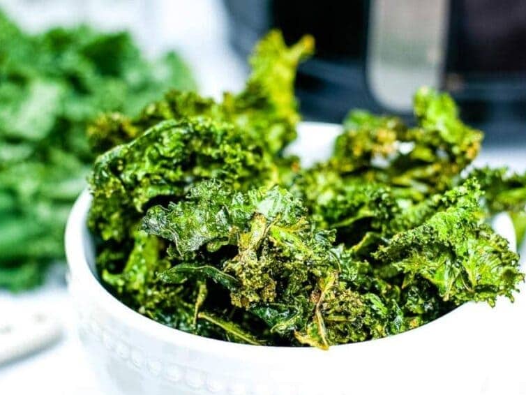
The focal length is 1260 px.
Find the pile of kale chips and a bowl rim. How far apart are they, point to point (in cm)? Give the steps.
Pile of kale chips: pixel (291, 221), depth ~ 38.8 cm
Bowl rim: pixel (204, 343), depth ~ 38.3 cm
Gap in the image plane ~ 4.6 cm
Depth gap = 38.8 - 38.3 = 0.5 cm
Distance = sqrt(gap in the image plane**2 + depth gap**2) = sqrt(4.6**2 + 0.5**2) = 4.6 cm
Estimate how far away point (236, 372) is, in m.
0.382
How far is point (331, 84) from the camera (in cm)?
61.6
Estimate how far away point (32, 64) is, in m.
0.650
